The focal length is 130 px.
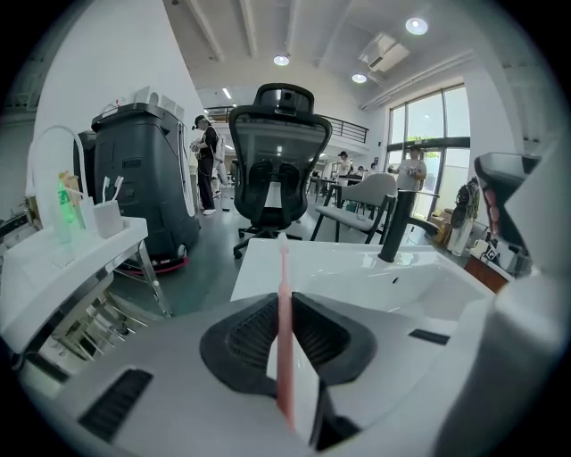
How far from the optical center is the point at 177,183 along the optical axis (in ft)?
2.514

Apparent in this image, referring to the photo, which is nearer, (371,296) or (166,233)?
(371,296)

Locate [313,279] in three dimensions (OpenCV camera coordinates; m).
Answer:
(0.055, 0.098, 0.241)

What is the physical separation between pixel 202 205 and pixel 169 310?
186.1cm

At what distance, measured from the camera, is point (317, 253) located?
310mm

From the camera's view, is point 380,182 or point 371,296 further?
point 380,182

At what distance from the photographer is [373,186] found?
37.42 inches

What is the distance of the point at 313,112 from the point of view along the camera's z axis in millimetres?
581

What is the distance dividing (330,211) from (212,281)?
894mm

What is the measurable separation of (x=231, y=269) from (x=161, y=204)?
1.989ft

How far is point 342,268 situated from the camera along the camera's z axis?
27.2cm

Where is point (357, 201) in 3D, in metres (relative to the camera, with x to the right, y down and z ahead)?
(0.623, -0.227, 1.056)

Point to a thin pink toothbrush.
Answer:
[284,267]

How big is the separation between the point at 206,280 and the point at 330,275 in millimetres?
792

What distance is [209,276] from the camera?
2.558ft

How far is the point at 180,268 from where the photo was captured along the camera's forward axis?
77.7cm

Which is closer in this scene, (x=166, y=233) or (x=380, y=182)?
(x=166, y=233)

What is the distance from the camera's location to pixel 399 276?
24.9 cm
